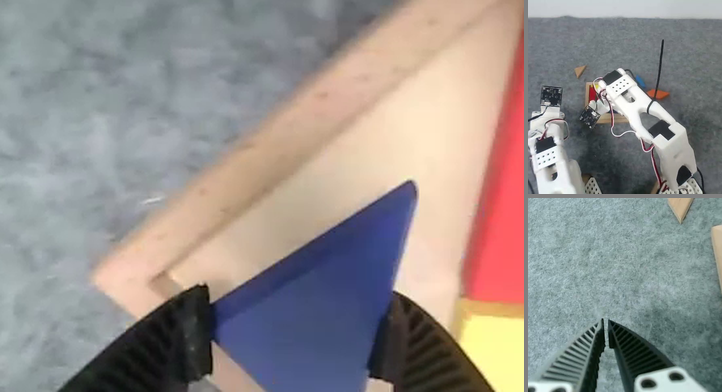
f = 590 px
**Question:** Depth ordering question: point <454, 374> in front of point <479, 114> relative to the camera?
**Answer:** yes

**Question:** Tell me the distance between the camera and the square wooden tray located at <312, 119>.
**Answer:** 11.8 centimeters

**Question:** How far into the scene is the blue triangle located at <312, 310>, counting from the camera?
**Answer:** 12.1 centimeters

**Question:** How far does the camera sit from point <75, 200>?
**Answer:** 13.6 centimeters

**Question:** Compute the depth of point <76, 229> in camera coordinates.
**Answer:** 14.0 centimeters

